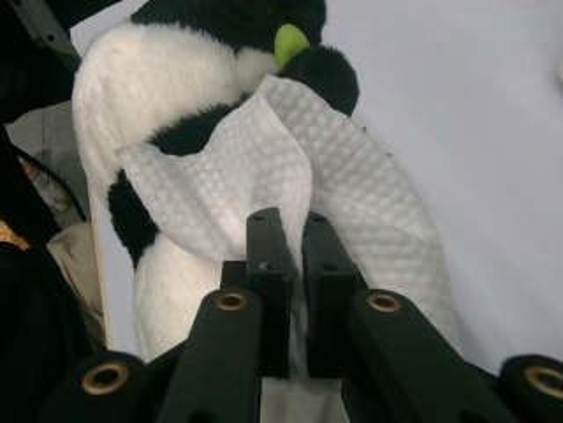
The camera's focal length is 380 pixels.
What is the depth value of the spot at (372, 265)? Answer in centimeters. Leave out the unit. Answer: 10.2
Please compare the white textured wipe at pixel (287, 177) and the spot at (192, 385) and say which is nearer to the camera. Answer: spot at (192, 385)
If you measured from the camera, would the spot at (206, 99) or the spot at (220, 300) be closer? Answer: spot at (220, 300)
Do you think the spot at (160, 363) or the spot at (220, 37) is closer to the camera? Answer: spot at (160, 363)
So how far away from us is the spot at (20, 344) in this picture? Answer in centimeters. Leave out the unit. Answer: 30.3
